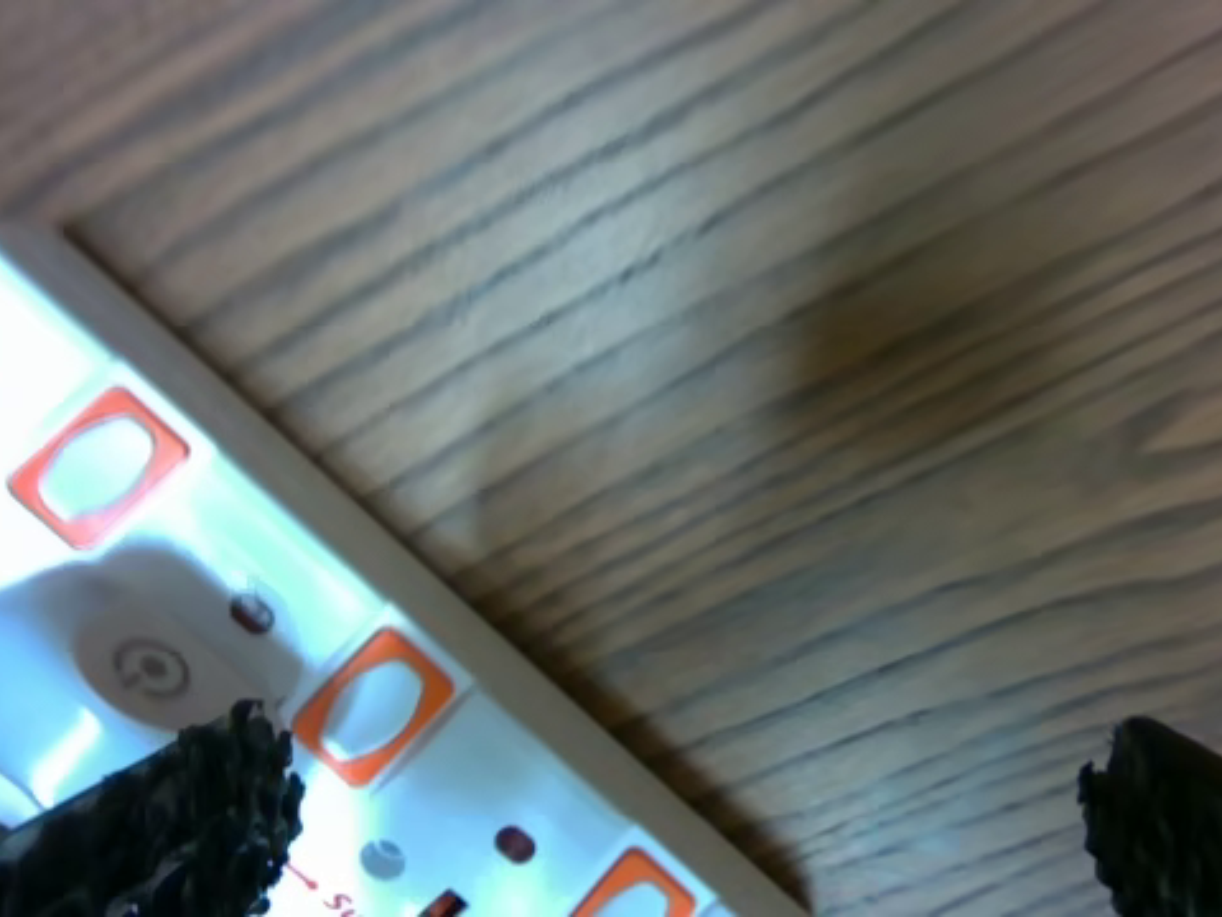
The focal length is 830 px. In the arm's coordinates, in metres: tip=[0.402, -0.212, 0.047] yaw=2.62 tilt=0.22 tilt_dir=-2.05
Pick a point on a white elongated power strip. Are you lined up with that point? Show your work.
White elongated power strip: pixel (159, 576)
Spot straight below the gripper: (711, 591)
Offset right in the image ~ -0.080 m
Offset up in the image ~ 0.011 m
Image right, in the arm's axes = (cos(yaw), sin(yaw)) = (cos(2.62), sin(2.62)) = (-0.867, 0.498)
Image up, in the arm's axes = (-sin(yaw), cos(yaw)) = (-0.498, -0.867)
Move = offset right * image right + offset up * image up = -0.080 * (-0.867, 0.498) + 0.011 * (-0.498, -0.867) = (0.064, -0.049) m
Target = tip + move = (0.402, -0.212) + (0.064, -0.049) = (0.466, -0.261) m
Length of the move = sqrt(0.064**2 + (-0.049)**2) = 0.081 m
Lined up (within 0.02 m)? 0.081 >= 0.02, so no
